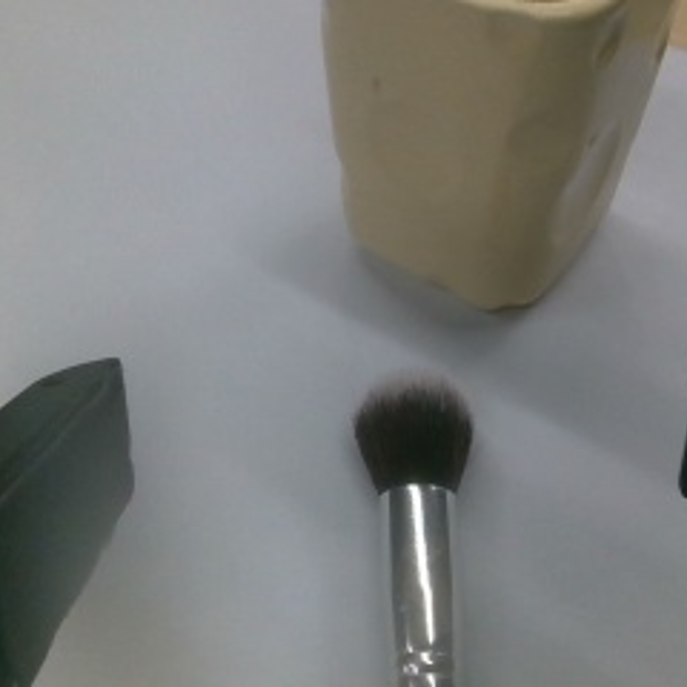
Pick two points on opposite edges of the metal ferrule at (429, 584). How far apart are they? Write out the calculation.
True size: about 1.6 cm
Edges: (389, 586), (452, 584)
Size in the image = sqrt((452 - 389)^2 + (586 - 584)^2) = 63 px
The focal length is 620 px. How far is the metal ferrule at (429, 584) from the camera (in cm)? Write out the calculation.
Depth = focal length * true size / size in the image = 620 * 1.6 / 63 = 15.7 cm
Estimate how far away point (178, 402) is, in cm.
20.9
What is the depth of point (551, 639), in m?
0.159
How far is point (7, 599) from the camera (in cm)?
6.4
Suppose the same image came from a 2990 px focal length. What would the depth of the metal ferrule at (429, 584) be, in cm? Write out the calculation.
Depth = focal length * true size / size in the image = 2990 * 1.6 / 63 = 75.9 cm
